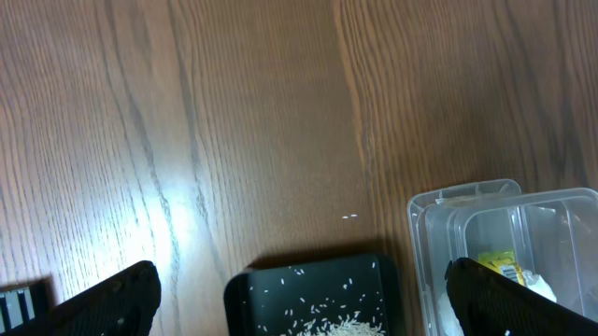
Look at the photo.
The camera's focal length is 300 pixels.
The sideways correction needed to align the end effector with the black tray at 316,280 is 0.019 m to the right.
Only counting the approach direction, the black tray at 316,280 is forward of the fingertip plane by 0.195 m.
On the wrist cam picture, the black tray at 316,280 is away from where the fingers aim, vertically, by 0.207 m down.
